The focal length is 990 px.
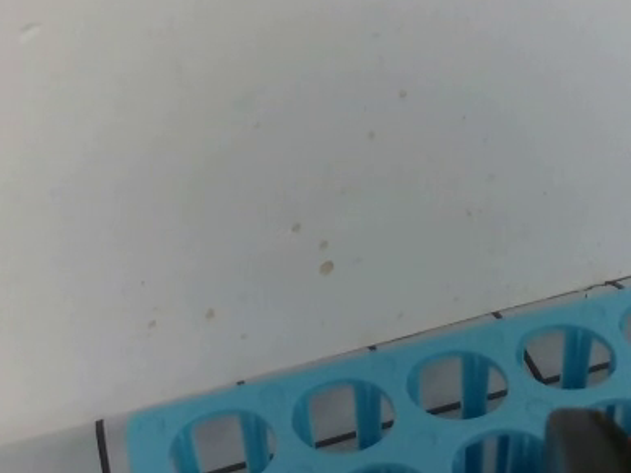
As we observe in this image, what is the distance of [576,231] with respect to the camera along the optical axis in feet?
1.23

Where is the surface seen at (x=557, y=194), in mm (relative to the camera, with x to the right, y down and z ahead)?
(90, -16, 365)

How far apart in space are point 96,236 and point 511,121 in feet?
0.48

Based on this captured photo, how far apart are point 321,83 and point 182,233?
6.8 cm

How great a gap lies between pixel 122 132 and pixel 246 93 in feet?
0.13

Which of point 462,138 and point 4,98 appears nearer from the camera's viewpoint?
point 4,98

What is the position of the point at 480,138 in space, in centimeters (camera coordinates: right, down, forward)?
(5.8, -3.4, 34.3)

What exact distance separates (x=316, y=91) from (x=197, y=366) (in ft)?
0.36

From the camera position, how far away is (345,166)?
0.33m

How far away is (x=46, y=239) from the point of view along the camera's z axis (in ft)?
1.03

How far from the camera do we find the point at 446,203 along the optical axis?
0.35 m

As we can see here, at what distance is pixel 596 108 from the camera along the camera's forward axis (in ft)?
1.15

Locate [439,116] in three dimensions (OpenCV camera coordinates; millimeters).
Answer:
(42, -41, 333)

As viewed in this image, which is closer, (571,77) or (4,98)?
(4,98)

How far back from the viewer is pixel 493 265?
37.1 cm

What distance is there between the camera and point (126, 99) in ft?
0.98

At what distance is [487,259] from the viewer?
14.54 inches

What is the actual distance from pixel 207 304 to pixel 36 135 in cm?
8.6

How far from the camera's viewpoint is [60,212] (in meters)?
0.31

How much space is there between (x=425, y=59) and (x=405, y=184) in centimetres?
4.6
